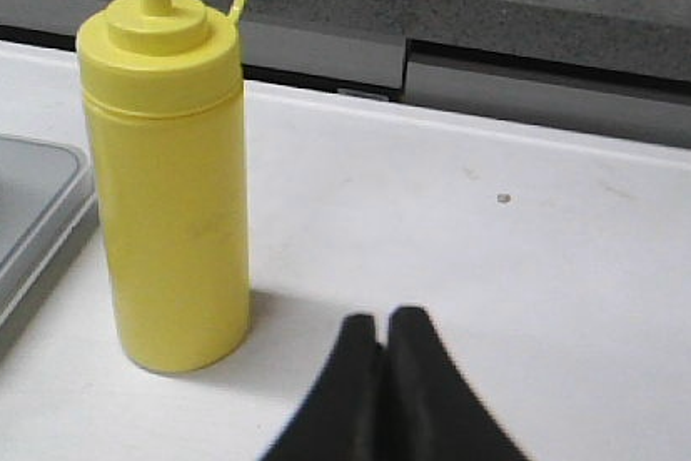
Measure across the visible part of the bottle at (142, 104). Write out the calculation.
Physical span ≈ 5.9 cm
Opposite edges: (84, 100), (242, 112)
Apparent span = √((242 - 84)² + (112 - 100)²) = 158 px
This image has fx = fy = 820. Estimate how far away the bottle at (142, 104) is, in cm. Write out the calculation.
Depth = focal length · physical span / apparent span = 820 · 5.9 / 158 = 30.6 cm
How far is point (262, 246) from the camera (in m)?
0.467
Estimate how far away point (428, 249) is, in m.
0.474
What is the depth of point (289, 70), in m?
0.613
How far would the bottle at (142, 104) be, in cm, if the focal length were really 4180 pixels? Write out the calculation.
Depth = focal length · physical span / apparent span = 4180 · 5.9 / 158 = 156.1 cm
